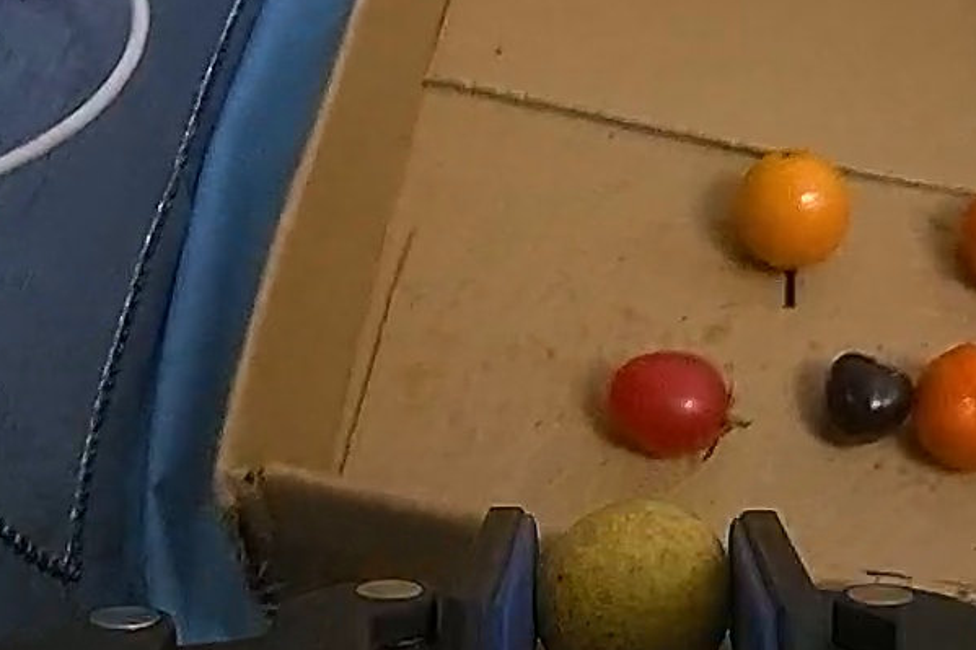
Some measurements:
<question>Pushing the dark round fruit near (866, 395) from its right side in the image, would it travel toward the middle or the edge of the photo?</question>
<answer>The middle</answer>
<question>Towing the tomato near (667, 403) and the small round yellow-brown fruit near (631, 585) away from the lens together, is the tomato near (667, 403) the trailing one?</question>
<answer>No</answer>
<question>To guard the small round yellow-brown fruit near (631, 585) against a sideways collision with the dark round fruit near (866, 395), on which side of the small round yellow-brown fruit near (631, 585) should a bumper go, right or left?</question>
<answer>Right</answer>
<question>A robot must accept the correct claim about distance to the camera. Which does it accept: the small round yellow-brown fruit near (631, 585) is nearer or the dark round fruit near (866, 395) is nearer?</question>
<answer>The small round yellow-brown fruit is nearer</answer>
<question>To centre the tomato near (667, 403), which direction would be productive to pan, right or left?</question>
<answer>Right</answer>
